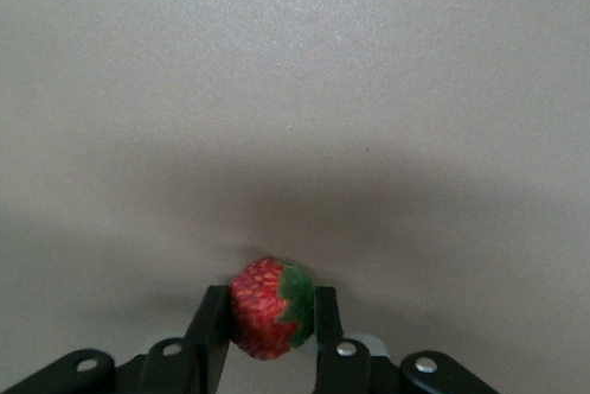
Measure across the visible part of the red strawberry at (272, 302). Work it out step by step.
Real size ≈ 3.3 cm
Endpoints: (272, 258), (272, 358)
Apparent size = 358 - 258 = 100 px
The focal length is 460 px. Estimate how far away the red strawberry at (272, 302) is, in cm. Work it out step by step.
Depth = focal length · real size / apparent size = 460 · 3.3 / 100 = 15.2 cm
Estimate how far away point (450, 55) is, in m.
0.160
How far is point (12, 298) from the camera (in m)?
0.176
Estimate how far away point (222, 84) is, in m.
0.164
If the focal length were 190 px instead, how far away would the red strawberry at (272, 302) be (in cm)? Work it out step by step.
Depth = focal length · real size / apparent size = 190 · 3.3 / 100 = 6.3 cm
